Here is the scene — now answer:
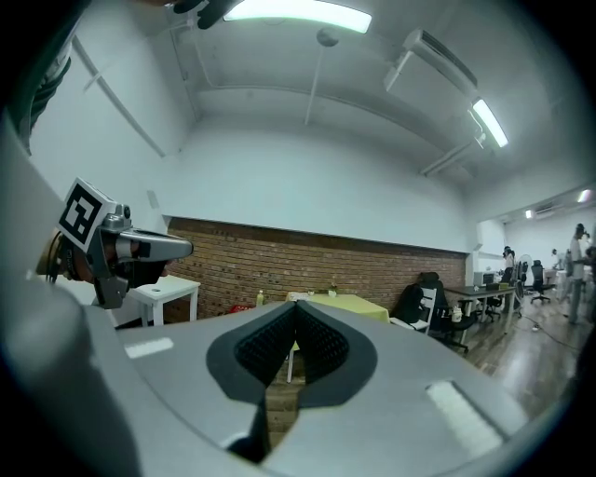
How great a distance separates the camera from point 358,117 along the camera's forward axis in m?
1.59

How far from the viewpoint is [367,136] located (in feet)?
6.15

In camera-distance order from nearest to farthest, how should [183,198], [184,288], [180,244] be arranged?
[180,244] → [184,288] → [183,198]

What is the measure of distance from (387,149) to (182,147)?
3132 mm

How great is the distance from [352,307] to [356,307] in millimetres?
39

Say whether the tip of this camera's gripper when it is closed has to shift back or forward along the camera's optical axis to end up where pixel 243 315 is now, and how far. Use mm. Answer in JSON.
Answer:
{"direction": "back", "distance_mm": 24}

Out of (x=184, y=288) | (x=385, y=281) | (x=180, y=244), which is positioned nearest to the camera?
(x=180, y=244)

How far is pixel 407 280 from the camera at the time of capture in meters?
1.68

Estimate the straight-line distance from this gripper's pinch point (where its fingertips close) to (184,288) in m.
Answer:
1.31

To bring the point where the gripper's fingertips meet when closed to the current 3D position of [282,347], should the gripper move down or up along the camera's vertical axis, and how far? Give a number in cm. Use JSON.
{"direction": "down", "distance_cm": 3.1}

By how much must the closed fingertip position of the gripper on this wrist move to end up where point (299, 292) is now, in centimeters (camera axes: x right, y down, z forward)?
(1.6, 59.4, 138.4)

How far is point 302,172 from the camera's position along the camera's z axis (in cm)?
159.2

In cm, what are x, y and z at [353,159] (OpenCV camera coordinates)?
(75.1, -101.3, 173.4)

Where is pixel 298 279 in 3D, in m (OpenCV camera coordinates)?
(-0.001, 0.513, 1.515)

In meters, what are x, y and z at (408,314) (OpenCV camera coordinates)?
(1.343, 0.990, 1.326)

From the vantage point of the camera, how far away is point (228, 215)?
55.53 inches

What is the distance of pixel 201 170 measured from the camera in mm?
1452

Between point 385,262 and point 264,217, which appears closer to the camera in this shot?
point 264,217

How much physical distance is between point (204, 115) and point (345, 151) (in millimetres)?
2272

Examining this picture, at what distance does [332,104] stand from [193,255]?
259.1 centimetres

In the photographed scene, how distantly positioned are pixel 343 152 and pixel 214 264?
215.1 cm

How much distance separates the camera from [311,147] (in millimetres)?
1674

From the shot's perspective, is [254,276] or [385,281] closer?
[254,276]

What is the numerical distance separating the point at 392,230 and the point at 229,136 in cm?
249.3

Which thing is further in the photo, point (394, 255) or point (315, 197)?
point (394, 255)

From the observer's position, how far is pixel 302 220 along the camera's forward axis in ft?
4.91

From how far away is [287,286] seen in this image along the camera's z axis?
4.877 feet
